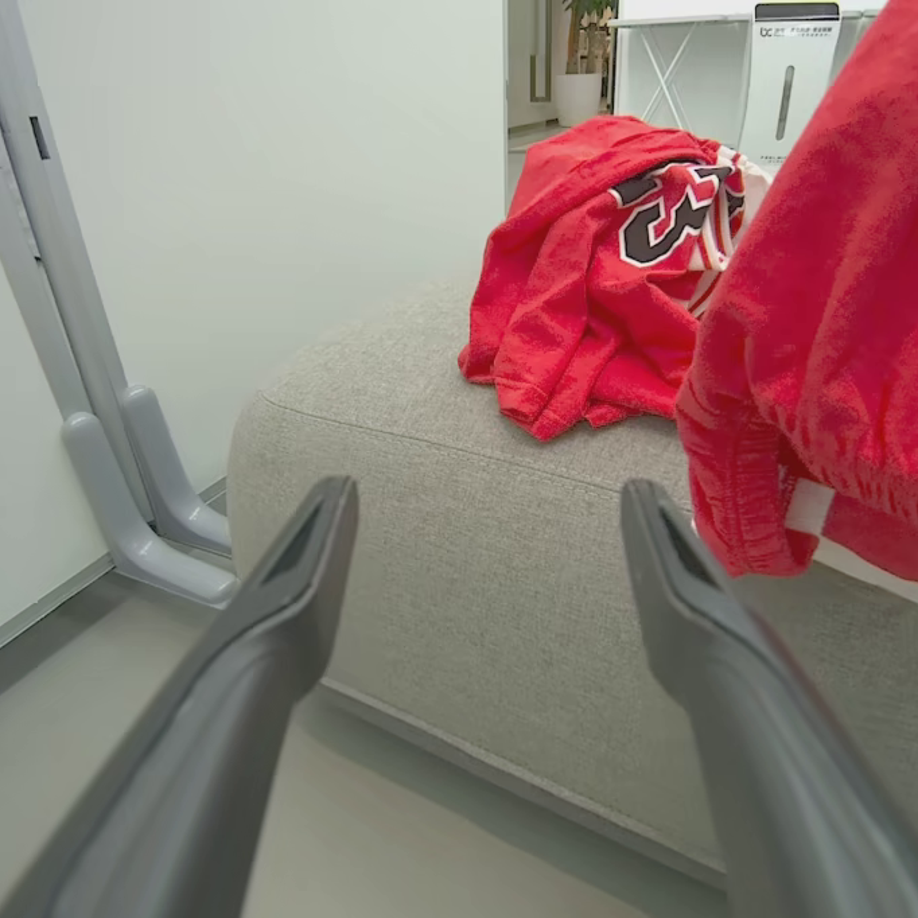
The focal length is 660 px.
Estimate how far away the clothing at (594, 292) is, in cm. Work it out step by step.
Actual span ≈ 18.3 cm
Endpoints: (537, 436), (661, 129)
Span in pixels = √((661 − 537)² + (436 − 129)²) = 331 px
Depth = focal length × actual span / span in pixels = 660 × 18.3 / 331 = 36.5 cm
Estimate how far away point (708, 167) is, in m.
0.339
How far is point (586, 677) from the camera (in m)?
0.351
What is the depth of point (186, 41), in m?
0.655
